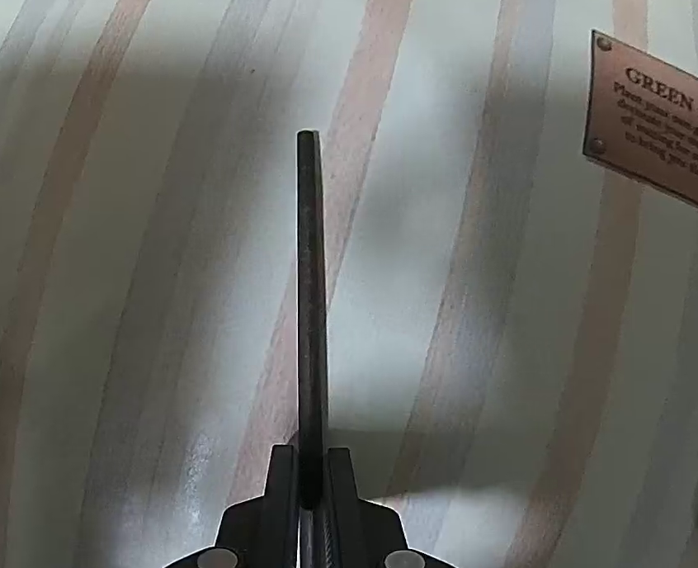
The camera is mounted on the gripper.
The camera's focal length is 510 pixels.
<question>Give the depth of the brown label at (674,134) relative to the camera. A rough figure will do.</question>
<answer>Approx. 6 in.</answer>
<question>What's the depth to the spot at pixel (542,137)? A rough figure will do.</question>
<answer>Approx. 6 in.</answer>
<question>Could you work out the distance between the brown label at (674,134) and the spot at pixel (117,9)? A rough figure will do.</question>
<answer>Approx. 8 in.</answer>
